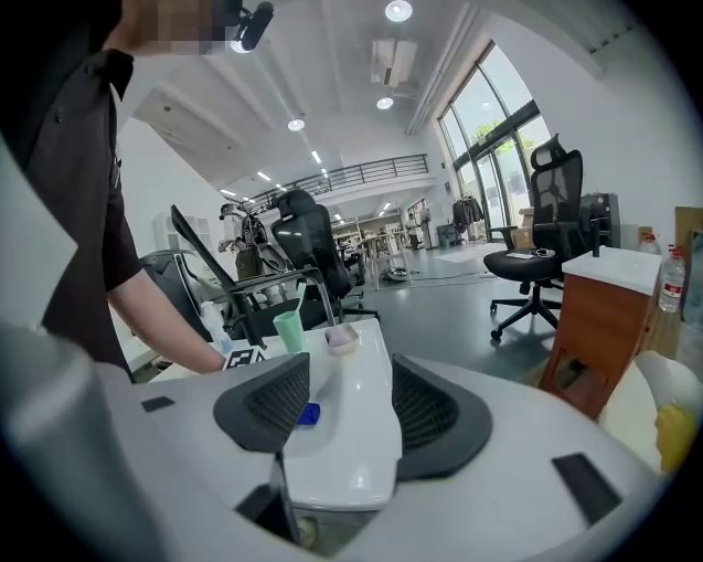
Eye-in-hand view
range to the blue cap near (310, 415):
205 mm
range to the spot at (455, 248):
4244 mm
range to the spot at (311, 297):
1201 mm
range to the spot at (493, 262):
850 mm
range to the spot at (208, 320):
396 mm
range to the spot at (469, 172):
3592 mm
